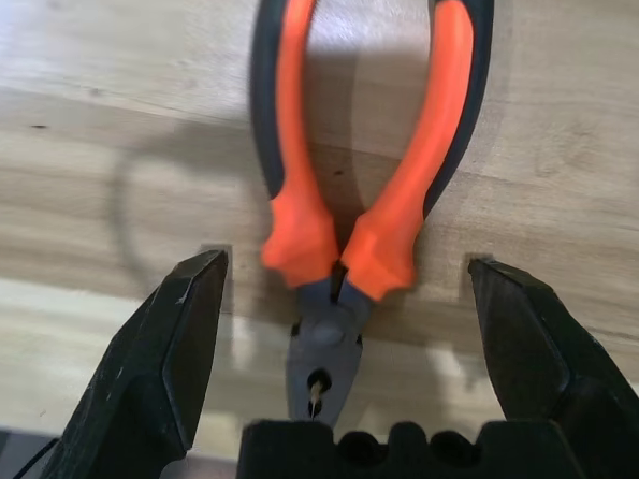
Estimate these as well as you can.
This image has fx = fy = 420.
- camera-to-orange-handled pliers at pixel [362, 221] distance: 11.0cm
- pixel [576, 378] z-depth: 7.6cm
- pixel [37, 397] → the orange-handled pliers at pixel [362, 221] length: 12.3cm
- pixel [37, 397] depth estimate: 13.7cm
- pixel [53, 40] z distance from camera: 11.1cm
